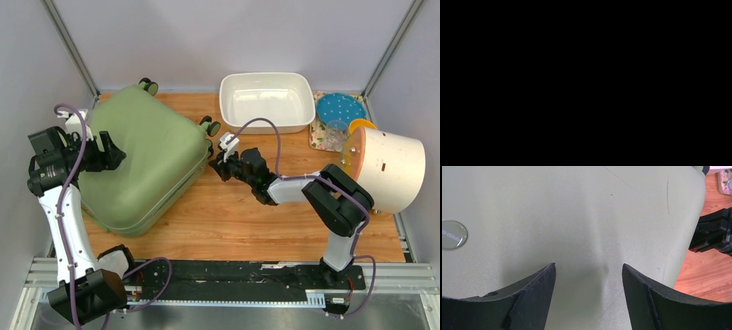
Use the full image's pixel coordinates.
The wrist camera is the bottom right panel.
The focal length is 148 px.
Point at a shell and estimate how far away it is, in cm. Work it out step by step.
Location: (578, 217)
Edges: (459, 247), (687, 247)
Apparent span = 687 - 459 = 228 px
True span ≈ 27.3 cm
Depth = focal length · true span / apparent span = 148 · 27.3 / 228 = 17.7 cm
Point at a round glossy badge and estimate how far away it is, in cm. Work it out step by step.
Location: (452, 234)
Edges: (455, 221), (455, 248)
Apparent span = 248 - 221 = 27 px
True span ≈ 2.6 cm
Depth = focal length · true span / apparent span = 148 · 2.6 / 27 = 14.3 cm
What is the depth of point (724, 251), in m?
0.325
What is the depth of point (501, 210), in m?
0.151
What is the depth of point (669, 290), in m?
0.085
